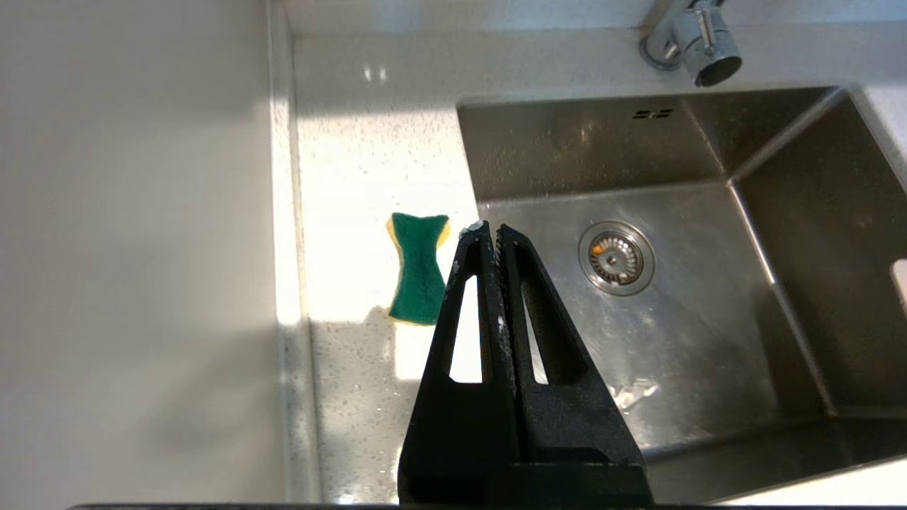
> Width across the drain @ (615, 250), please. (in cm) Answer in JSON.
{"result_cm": 11.3}
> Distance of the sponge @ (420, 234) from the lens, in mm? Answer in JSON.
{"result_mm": 379}
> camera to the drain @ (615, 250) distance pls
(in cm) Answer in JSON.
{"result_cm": 66.9}
